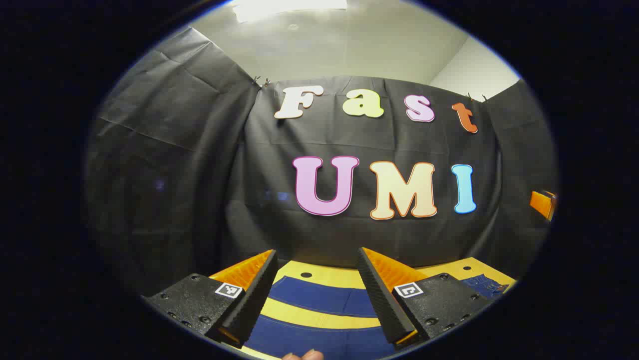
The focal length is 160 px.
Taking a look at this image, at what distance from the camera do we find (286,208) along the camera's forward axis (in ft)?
2.520

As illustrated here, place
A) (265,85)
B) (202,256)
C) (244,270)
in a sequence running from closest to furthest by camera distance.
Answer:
(244,270)
(202,256)
(265,85)

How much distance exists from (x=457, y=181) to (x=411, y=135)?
1.255 feet

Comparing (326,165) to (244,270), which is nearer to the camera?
(244,270)

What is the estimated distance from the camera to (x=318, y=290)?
0.491 m

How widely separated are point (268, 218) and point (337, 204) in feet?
1.246

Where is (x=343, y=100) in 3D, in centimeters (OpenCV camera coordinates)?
(13.4, -53.0, 78.4)

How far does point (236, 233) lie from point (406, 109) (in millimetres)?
1295

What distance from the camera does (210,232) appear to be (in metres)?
0.680

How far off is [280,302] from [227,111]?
3.553ft

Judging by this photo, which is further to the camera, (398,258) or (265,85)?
(265,85)

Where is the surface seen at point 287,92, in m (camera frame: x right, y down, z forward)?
(-0.201, -0.650, 0.851)

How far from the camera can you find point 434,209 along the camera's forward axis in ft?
2.108

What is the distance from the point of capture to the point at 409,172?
2.249 feet

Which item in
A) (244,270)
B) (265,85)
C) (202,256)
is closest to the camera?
(244,270)

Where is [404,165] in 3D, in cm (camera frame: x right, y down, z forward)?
(41.0, -9.6, 69.3)

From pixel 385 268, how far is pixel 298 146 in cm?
75.4

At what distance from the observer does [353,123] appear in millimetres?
756

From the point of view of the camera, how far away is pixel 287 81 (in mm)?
883

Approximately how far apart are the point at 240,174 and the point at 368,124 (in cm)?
78.0

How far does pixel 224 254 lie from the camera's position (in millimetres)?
767

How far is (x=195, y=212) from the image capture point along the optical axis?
0.601 m
